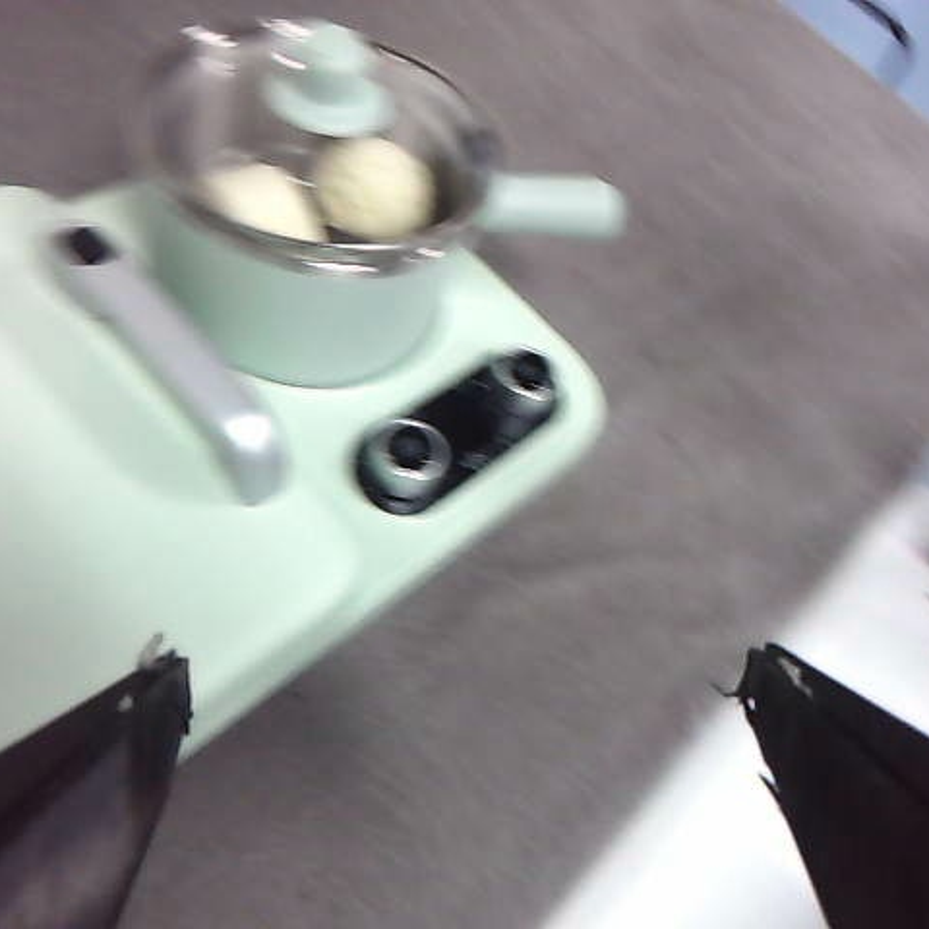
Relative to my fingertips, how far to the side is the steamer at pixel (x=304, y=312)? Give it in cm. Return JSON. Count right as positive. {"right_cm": -7.3}
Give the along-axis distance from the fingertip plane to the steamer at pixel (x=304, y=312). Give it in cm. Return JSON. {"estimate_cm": 27.3}
